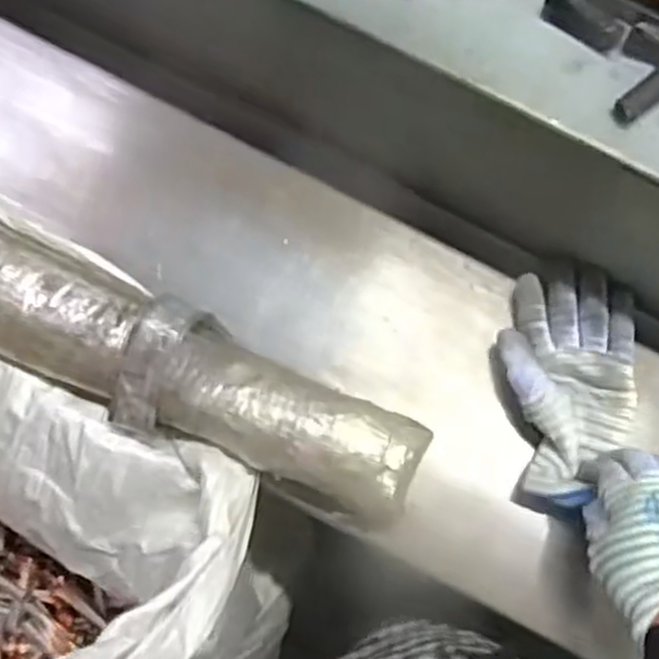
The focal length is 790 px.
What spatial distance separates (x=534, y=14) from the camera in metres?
0.520

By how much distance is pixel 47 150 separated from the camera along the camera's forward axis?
0.713m

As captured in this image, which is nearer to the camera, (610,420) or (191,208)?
(610,420)

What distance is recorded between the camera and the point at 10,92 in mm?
734

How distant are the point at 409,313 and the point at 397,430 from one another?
0.401 ft

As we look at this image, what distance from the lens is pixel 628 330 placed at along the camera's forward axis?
24.76 inches

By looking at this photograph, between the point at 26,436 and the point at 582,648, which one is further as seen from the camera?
the point at 26,436

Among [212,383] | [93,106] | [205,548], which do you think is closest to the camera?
[205,548]

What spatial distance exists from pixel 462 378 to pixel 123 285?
28.0 cm

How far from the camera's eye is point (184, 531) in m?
0.615

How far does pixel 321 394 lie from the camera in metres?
0.584

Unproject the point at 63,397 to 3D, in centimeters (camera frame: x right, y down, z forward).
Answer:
(-20.4, 5.5, 64.0)

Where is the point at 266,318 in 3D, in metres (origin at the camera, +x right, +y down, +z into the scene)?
(-0.050, -0.008, 0.659)

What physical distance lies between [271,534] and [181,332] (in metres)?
0.411

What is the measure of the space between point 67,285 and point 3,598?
36.6cm

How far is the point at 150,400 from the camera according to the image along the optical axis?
23.15 inches

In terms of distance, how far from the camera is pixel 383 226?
691mm

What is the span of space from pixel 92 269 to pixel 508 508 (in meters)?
0.376

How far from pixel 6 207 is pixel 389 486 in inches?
14.83

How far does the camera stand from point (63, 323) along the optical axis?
60.9 cm

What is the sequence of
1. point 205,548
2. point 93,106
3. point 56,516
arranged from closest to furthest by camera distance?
point 205,548 → point 56,516 → point 93,106

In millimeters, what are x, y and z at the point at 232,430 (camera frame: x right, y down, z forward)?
(-69, 75, 589)
